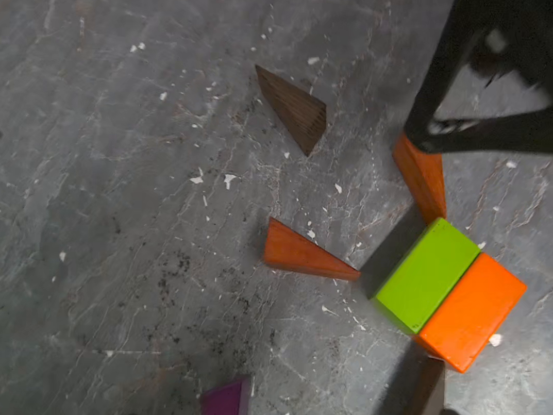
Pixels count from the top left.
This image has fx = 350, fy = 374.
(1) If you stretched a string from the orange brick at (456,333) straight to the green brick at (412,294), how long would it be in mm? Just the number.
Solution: 30
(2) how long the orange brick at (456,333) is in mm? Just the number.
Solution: 59
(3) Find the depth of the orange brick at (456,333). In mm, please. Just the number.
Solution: 187
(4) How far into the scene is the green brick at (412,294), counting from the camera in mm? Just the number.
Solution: 194
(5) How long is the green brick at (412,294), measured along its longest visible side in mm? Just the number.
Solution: 62
